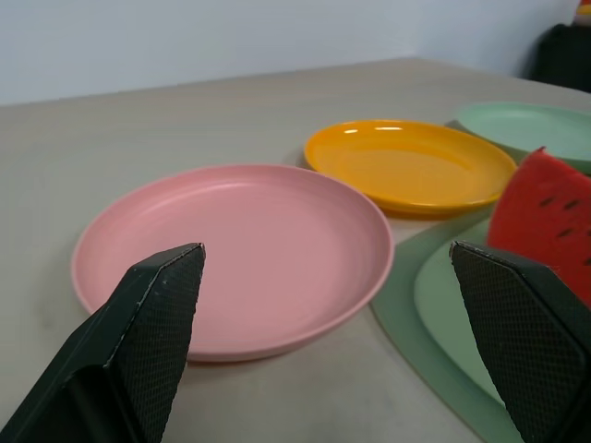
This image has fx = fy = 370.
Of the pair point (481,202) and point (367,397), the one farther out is point (481,202).
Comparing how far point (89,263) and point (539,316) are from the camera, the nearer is point (539,316).
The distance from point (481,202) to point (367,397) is 18.5cm.
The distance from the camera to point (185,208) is 28.6cm.
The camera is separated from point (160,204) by 28.7cm.
